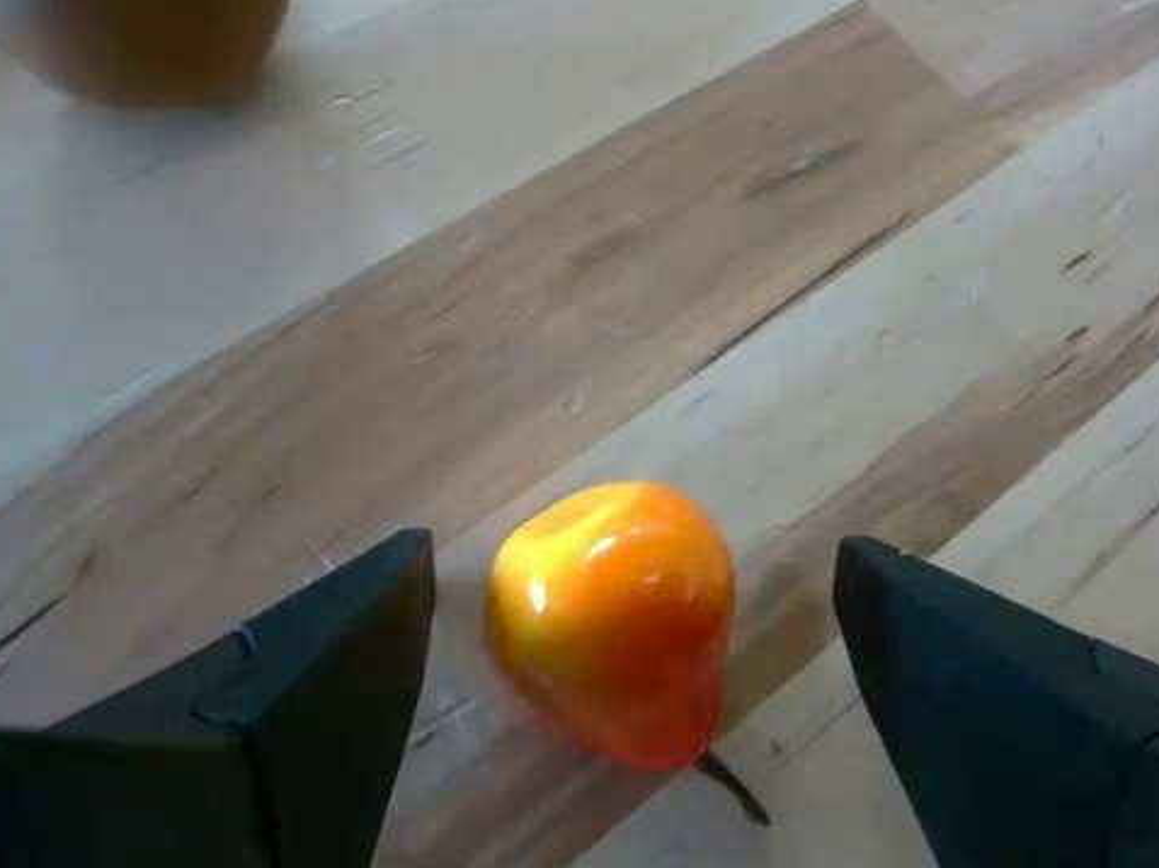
### What depth would a depth sensor at the camera report for the orange-yellow fruit at (614, 578), in centimetres?
9

### How wide does the hand have to open to take the orange-yellow fruit at (614, 578), in centimetres?
3

